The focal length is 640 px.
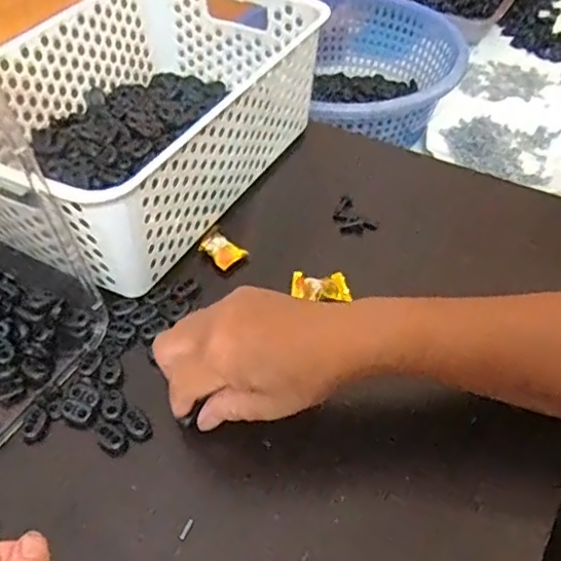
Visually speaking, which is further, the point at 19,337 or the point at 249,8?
the point at 249,8

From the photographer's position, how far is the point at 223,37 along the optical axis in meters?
0.63

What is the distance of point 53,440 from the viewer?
0.40m

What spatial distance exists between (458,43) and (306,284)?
1.418 ft

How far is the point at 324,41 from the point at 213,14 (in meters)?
0.29

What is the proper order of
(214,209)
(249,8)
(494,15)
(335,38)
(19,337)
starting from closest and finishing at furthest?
(19,337)
(214,209)
(249,8)
(335,38)
(494,15)

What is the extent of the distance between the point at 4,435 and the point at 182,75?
0.42 metres

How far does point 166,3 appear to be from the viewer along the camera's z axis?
24.91 inches

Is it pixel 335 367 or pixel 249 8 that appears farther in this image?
pixel 249 8

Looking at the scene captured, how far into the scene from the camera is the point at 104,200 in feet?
1.27

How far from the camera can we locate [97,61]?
23.40 inches

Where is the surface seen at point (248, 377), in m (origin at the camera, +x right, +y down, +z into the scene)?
(-0.017, 0.051, 0.333)

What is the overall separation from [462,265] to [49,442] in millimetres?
359

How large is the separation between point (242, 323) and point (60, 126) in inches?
12.33

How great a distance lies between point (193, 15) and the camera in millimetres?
628

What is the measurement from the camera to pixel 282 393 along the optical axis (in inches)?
13.22

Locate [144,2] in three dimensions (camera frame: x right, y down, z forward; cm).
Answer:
(-13.6, -27.7, 64.1)

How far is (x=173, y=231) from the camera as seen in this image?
46.9 cm

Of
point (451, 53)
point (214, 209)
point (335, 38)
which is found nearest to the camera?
point (214, 209)

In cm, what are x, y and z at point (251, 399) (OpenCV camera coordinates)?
(-1.6, 6.6, 34.9)

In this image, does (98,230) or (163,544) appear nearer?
(163,544)

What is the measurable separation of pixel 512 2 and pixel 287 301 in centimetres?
84.4

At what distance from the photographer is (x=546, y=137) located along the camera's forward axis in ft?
2.47
